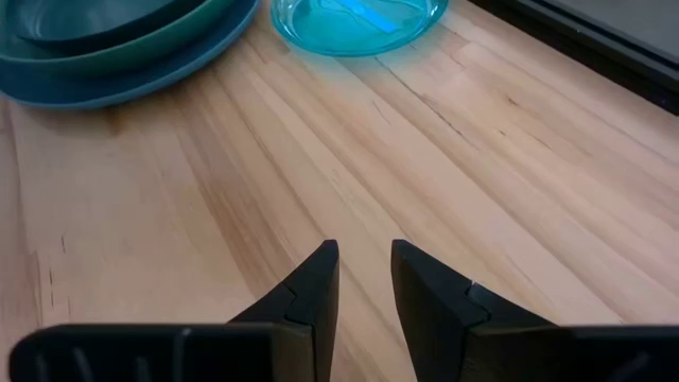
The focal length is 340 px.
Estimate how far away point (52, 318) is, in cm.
19.4
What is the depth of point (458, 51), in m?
0.27
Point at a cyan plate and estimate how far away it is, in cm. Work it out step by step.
Position in the image: (355, 21)
Endpoints: (275, 28), (429, 28)
Size in the image = 429 - 275 = 154 px
True size ≈ 13.4 cm
Depth = focal length * true size / size in the image = 340 * 13.4 / 154 = 29.6 cm
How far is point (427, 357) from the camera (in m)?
0.08
